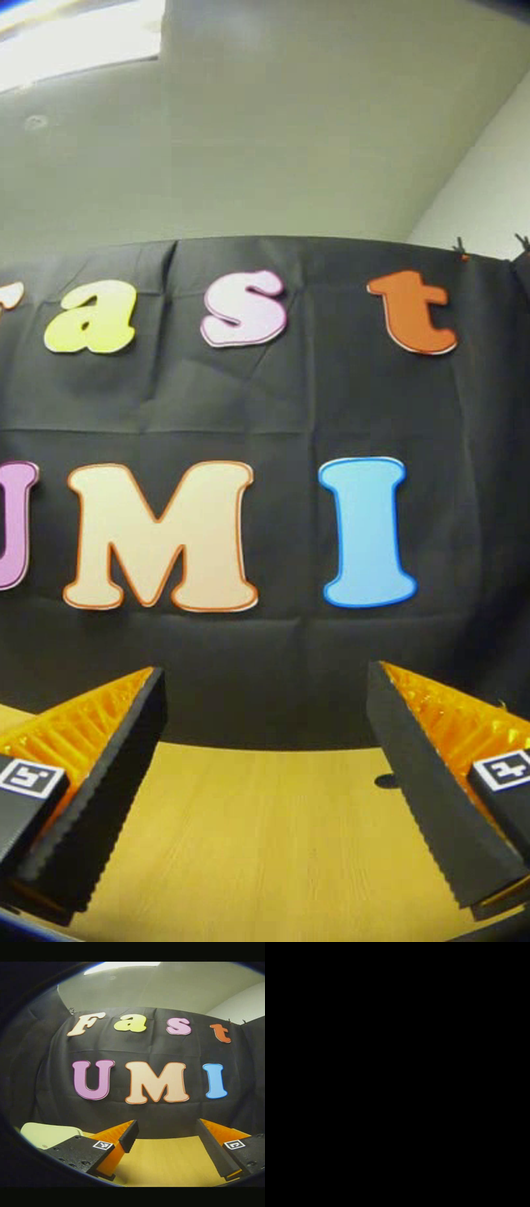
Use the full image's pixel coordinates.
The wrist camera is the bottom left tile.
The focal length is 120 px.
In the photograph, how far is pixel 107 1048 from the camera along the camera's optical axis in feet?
2.38

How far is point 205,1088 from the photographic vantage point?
583 millimetres

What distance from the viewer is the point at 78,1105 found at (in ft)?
2.25

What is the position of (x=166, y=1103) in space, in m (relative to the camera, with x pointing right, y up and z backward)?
(0.183, -0.185, -0.602)

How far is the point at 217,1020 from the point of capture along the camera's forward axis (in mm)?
728

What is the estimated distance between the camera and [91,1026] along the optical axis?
0.80 meters

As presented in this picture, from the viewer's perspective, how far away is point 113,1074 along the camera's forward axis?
66.8 cm

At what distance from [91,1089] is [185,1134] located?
65.7 cm

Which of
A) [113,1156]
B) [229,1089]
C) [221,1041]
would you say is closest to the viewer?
[113,1156]

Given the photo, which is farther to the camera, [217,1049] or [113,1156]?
[217,1049]

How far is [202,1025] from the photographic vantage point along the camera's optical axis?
0.73 meters

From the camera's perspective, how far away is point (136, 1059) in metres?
0.68

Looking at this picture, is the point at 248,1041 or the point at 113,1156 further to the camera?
the point at 248,1041

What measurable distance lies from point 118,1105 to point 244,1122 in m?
0.85

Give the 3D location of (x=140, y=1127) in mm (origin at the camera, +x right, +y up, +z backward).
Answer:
(29, -352, -621)

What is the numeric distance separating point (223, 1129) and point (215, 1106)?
611mm

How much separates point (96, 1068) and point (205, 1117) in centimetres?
73.3
